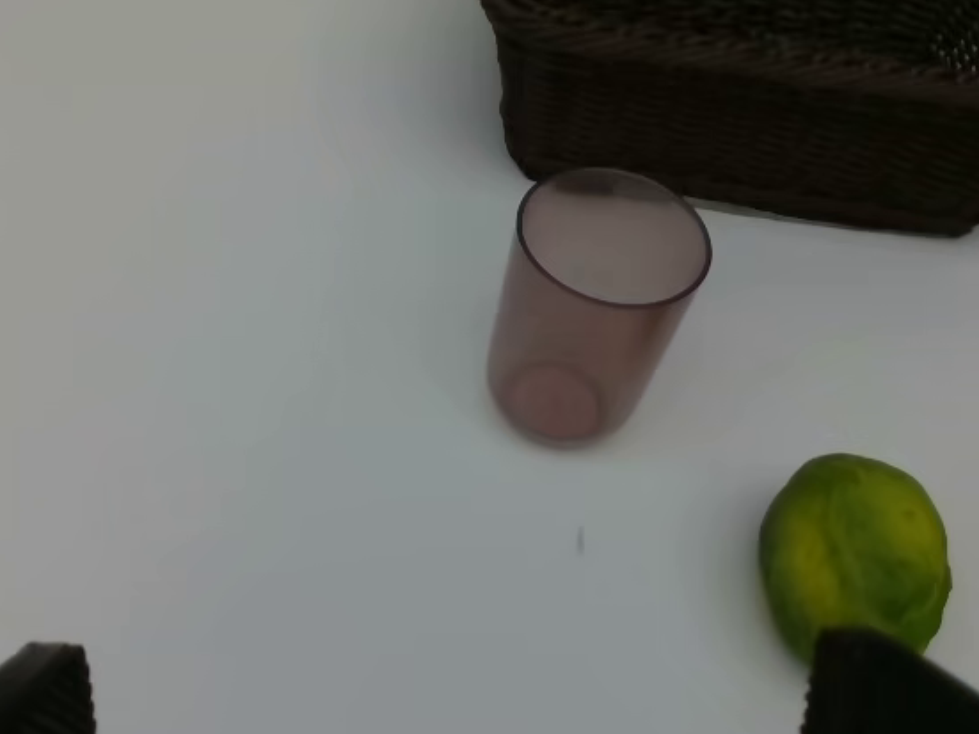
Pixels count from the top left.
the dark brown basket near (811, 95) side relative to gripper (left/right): right
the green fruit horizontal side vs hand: right
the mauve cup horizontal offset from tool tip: right 7 cm
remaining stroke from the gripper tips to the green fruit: 21 cm
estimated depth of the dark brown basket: 46 cm
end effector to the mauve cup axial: 29 cm
